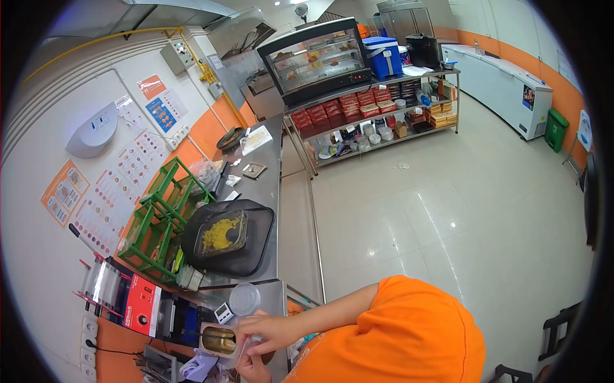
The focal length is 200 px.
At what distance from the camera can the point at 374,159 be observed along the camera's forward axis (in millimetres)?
1973

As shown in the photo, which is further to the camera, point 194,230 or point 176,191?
point 176,191

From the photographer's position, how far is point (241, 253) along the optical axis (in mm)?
834

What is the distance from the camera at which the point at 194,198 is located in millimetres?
1118

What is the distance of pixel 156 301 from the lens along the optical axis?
0.481m

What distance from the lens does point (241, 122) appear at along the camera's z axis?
2264 millimetres

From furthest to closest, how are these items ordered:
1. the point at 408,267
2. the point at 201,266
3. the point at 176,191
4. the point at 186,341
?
the point at 408,267
the point at 176,191
the point at 201,266
the point at 186,341

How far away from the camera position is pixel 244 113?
91.93 inches

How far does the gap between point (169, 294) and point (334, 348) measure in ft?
2.171

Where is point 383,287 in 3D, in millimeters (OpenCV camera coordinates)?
(158, 165, 320)

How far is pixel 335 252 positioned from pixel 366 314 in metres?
1.355

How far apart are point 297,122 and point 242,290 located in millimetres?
1786

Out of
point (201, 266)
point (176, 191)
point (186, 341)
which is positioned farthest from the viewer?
point (176, 191)

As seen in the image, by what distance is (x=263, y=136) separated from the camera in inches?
53.93

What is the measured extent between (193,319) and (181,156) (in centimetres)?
117.7

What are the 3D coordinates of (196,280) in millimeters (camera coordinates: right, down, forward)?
(-455, 357, 729)

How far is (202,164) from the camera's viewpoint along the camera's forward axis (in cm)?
117.6

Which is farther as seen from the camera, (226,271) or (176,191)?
(176,191)

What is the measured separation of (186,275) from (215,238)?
0.225 meters

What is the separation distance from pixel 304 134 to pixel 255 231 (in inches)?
54.86

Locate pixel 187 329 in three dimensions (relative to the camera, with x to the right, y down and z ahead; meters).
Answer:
(-0.472, 0.543, 0.588)

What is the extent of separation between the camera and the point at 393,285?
30.7cm
